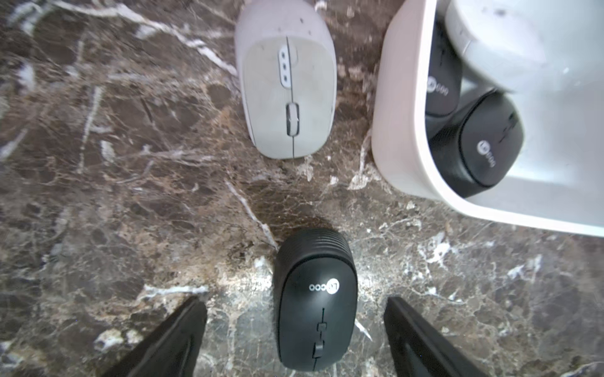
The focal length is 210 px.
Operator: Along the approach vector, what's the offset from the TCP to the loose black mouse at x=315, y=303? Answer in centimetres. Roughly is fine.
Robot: 3
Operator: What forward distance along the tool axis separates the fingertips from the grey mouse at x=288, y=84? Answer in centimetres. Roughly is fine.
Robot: 8
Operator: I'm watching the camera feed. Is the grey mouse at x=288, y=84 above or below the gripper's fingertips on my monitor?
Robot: above
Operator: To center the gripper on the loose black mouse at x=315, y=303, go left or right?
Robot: right
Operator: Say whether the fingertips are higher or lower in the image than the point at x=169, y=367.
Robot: higher
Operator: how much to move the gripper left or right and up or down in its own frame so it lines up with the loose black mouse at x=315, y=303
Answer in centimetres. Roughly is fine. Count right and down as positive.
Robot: 1, 4
